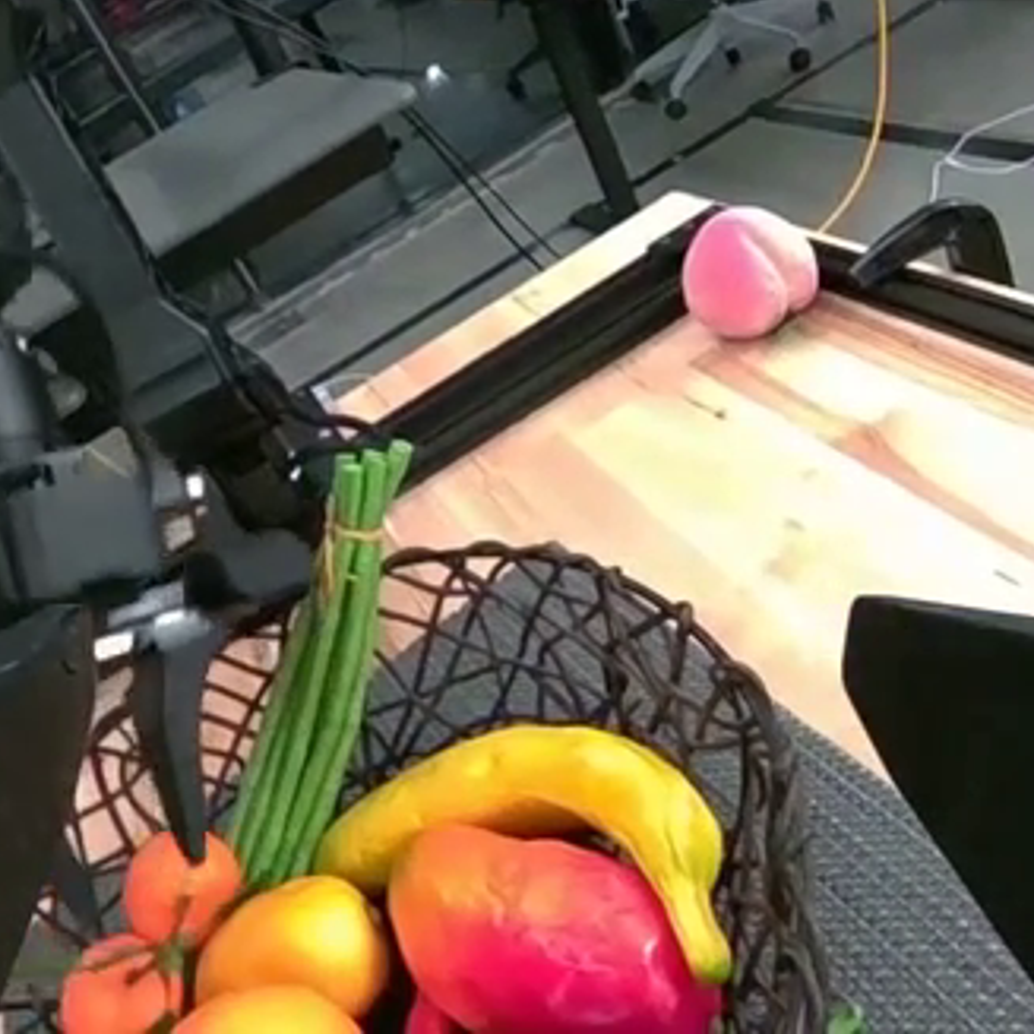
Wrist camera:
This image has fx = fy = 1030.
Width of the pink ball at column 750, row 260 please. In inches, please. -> 3.1 in.
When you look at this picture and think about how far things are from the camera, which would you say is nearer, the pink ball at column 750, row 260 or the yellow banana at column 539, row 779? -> The yellow banana.
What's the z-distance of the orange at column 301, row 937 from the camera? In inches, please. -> 14.1 in.
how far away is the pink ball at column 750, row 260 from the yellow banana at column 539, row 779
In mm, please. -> 383 mm.
